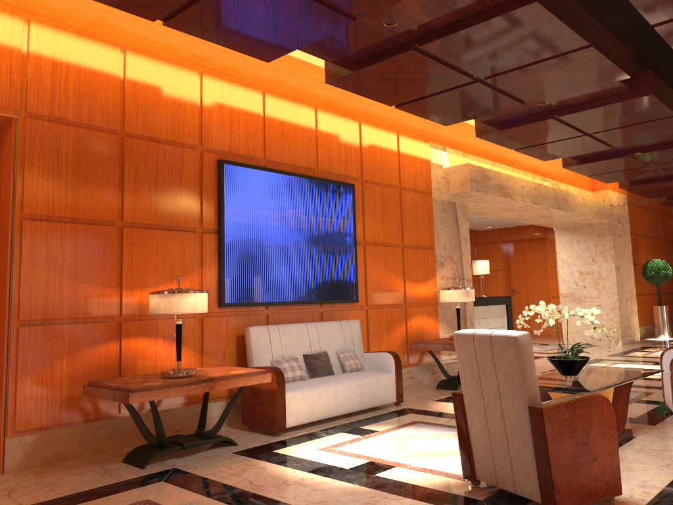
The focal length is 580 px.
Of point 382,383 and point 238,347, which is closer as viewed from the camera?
point 238,347

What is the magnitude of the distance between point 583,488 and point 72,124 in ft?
14.7

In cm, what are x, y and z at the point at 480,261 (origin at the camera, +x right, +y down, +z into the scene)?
(322, 72, 1307)

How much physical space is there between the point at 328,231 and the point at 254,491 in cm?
356

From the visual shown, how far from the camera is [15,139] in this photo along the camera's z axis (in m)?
4.50

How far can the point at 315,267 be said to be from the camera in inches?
258

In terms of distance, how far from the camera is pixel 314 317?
257 inches

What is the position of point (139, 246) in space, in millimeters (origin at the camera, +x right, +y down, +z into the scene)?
(-1717, 154, 5079)

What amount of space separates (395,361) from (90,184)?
3561 mm

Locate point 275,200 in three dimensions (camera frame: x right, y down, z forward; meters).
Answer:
(-0.65, -0.30, 6.22)

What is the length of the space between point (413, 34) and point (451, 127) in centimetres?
442

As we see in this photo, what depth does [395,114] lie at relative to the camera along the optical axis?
8.13m

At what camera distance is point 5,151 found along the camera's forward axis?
179 inches

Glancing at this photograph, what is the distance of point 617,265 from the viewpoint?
43.3 ft

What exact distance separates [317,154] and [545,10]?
3.15 meters

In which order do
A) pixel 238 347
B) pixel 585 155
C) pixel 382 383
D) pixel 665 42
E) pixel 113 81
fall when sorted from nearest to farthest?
pixel 113 81
pixel 238 347
pixel 382 383
pixel 665 42
pixel 585 155

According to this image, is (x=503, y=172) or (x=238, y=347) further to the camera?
(x=503, y=172)

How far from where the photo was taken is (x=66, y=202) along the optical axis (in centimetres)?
466

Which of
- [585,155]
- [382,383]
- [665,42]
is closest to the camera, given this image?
[382,383]

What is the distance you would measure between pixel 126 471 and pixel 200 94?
3452 millimetres

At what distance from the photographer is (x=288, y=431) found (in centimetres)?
526

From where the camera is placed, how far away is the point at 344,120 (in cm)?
727

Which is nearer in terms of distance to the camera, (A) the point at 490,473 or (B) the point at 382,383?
(A) the point at 490,473
